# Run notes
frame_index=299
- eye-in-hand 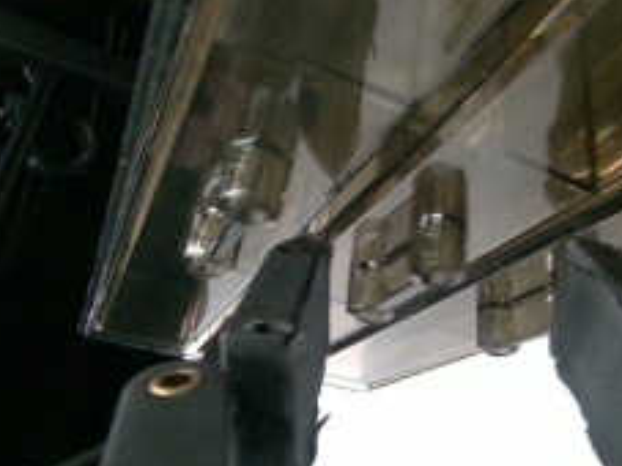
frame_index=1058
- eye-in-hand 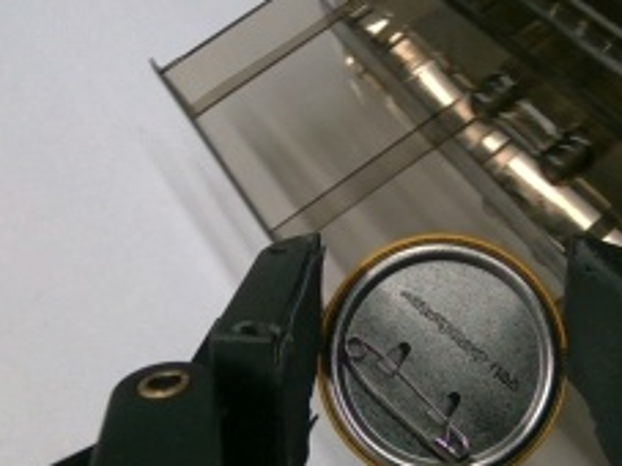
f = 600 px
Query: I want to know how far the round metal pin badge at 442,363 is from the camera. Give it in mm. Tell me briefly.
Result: It's roughly 87 mm from the lens.
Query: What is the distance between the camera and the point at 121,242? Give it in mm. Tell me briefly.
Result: 259 mm, roughly.
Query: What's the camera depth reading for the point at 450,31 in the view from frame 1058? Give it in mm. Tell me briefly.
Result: Maybe 173 mm.
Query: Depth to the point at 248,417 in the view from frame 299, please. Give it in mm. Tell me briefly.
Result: 71 mm or so.
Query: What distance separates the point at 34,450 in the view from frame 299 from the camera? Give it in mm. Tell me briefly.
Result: The depth is 1019 mm.
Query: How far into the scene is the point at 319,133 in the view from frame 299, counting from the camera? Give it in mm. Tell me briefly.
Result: Roughly 77 mm.
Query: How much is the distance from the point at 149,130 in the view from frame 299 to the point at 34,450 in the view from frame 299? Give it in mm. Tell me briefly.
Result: 1081 mm
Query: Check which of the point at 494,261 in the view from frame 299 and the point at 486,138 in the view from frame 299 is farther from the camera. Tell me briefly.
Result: The farther one is the point at 494,261 in the view from frame 299.
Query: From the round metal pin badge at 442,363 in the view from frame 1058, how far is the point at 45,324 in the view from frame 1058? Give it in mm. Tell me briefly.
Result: 206 mm
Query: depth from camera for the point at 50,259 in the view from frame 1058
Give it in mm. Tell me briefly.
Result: The point at 50,259 in the view from frame 1058 sits about 263 mm away.
